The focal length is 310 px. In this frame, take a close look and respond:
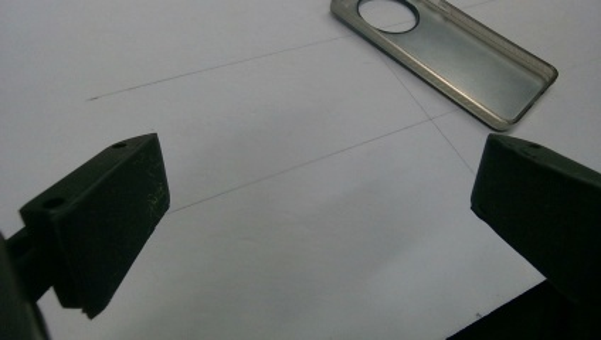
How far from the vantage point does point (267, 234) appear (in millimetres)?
157

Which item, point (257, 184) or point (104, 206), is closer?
point (104, 206)

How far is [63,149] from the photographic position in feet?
0.561

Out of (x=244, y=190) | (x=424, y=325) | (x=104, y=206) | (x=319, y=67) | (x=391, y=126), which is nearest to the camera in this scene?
(x=104, y=206)

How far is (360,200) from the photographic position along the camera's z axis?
171 millimetres

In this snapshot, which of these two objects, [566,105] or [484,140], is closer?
[484,140]

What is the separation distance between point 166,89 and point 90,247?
0.159 m

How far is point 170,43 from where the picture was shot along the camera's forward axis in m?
0.220

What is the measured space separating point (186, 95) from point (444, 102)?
174 millimetres

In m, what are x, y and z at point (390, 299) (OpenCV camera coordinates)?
(0.043, 0.062, 0.146)

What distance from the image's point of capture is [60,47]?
8.22 inches

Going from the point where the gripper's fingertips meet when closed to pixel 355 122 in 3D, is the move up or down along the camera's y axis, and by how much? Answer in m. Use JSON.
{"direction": "up", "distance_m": 0.026}

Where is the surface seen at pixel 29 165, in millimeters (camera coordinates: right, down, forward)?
(-147, -3, 165)

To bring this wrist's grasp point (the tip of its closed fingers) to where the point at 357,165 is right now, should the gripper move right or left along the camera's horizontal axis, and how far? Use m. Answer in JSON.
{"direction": "right", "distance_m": 0.029}

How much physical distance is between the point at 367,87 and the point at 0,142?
222 mm

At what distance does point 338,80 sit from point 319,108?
0.098 ft

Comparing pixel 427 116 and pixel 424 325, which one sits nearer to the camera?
pixel 424 325

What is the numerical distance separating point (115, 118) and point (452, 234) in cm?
20.6

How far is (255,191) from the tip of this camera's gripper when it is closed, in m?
0.069

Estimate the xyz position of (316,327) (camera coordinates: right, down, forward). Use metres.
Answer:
(0.007, 0.071, 0.137)

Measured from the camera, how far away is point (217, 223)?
0.158 metres

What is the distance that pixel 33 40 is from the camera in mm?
210

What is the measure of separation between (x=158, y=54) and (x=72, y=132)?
7.6cm

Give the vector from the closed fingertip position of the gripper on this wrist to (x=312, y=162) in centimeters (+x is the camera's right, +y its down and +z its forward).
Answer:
(0.2, 0.0, 7.3)

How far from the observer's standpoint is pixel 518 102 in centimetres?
21.7

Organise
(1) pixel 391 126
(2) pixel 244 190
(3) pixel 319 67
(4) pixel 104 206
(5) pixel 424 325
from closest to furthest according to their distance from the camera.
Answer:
(4) pixel 104 206 < (5) pixel 424 325 < (2) pixel 244 190 < (1) pixel 391 126 < (3) pixel 319 67

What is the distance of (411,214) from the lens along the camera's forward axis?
16.9cm
